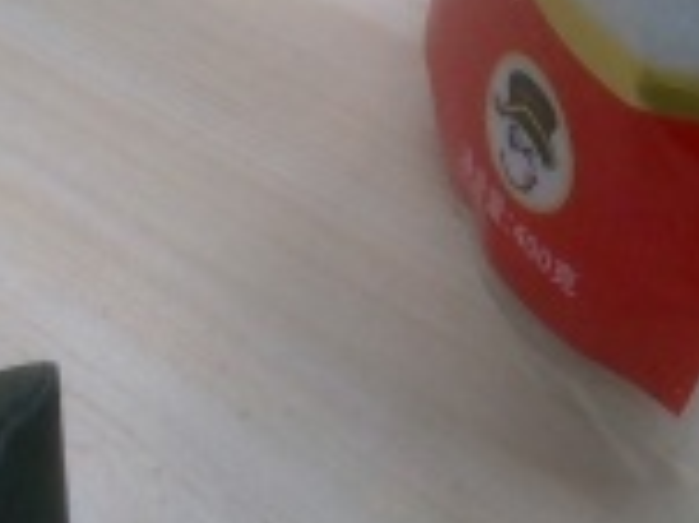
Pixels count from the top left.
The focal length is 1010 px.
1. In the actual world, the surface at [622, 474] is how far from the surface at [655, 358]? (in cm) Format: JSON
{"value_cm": 2.1}
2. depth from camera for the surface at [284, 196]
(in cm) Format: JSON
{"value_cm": 19.1}
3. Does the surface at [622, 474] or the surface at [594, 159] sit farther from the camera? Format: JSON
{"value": "surface at [622, 474]"}
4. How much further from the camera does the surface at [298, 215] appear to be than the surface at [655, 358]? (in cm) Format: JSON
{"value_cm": 3.7}
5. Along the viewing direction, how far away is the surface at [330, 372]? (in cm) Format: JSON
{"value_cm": 16.6}
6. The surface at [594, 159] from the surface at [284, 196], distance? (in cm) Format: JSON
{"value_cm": 7.1}
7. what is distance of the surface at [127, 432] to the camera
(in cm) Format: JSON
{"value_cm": 15.5}
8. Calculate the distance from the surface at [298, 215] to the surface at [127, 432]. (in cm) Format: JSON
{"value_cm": 5.5}
